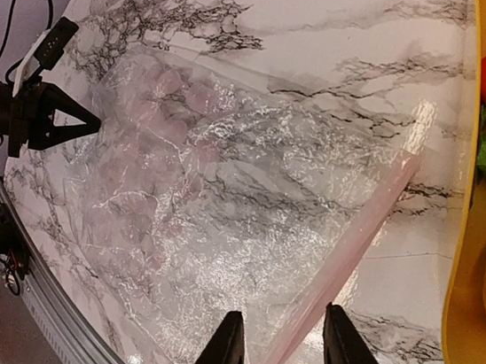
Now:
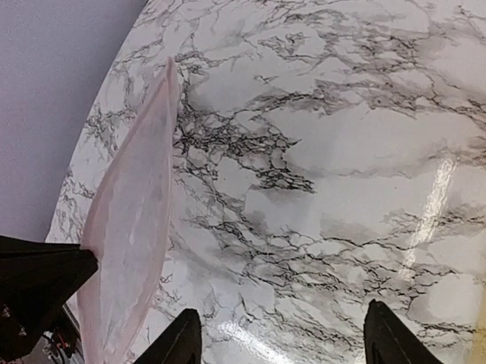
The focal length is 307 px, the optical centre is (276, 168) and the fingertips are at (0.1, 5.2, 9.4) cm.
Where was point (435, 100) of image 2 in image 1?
out of view
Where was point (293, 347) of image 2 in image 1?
[235, 220]
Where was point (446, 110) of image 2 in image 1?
out of view
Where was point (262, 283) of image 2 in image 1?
[204, 148]
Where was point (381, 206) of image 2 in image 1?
[333, 56]
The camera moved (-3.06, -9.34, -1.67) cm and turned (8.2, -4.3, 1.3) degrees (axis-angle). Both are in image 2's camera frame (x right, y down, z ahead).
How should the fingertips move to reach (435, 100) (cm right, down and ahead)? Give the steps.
Match in image 1: out of view, so can't triangulate
Depth by eye ≈ 26.0 cm
Right of the camera ≈ 15.1 cm
Down from the camera ≈ -6.5 cm
Offset = (right, down, depth) - fingertips = (15.1, -6.5, 26.0) - (0.1, 5.2, 9.4) = (15.0, -11.7, 16.6) cm
Between the fingers? no
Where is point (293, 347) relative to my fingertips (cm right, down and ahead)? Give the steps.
Match in image 1: (235, 220)
Lens distortion: too large to triangulate
Depth by eye ≈ 26.0 cm
Right of the camera ≈ 1.7 cm
Down from the camera ≈ 17.2 cm
Offset = (right, down, depth) - fingertips = (1.7, 17.2, 26.0) - (0.1, 5.2, 9.4) = (1.6, 12.0, 16.6) cm
Between the fingers? no
